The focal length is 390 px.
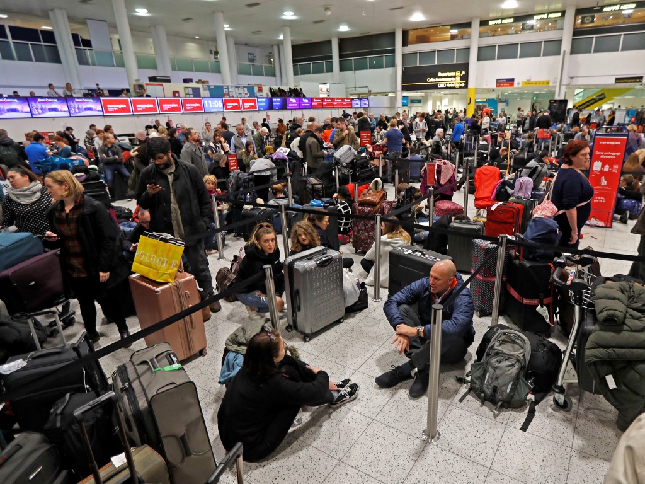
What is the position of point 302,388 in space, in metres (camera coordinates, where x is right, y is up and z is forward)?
(-0.13, -0.97, 2.60)

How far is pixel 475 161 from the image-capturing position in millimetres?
11771

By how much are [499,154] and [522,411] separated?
9995 millimetres

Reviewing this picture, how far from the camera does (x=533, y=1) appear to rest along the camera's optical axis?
67.4ft

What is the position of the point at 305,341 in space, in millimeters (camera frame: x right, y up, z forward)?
(-173, -1059, 4152)

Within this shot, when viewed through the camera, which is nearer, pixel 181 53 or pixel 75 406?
pixel 75 406

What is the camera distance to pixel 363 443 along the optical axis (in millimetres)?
2844

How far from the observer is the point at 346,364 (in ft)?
12.3

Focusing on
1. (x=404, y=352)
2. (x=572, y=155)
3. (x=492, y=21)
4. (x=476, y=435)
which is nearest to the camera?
(x=476, y=435)

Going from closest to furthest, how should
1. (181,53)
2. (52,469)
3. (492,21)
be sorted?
(52,469), (492,21), (181,53)

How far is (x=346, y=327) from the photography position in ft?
14.4

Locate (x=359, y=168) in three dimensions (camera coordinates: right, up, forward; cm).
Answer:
(99, 191, 1015)

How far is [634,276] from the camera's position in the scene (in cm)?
444

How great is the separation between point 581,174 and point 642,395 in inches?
98.1

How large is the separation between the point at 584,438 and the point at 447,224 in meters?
3.42

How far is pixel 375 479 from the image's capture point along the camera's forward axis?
2563 mm

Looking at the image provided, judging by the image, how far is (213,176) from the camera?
22.2ft

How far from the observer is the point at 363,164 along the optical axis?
1021 cm

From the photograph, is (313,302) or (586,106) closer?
(313,302)

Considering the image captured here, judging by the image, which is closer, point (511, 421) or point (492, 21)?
point (511, 421)

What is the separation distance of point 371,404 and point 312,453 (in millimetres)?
657

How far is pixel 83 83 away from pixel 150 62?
519 centimetres

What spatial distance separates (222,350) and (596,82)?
27743mm
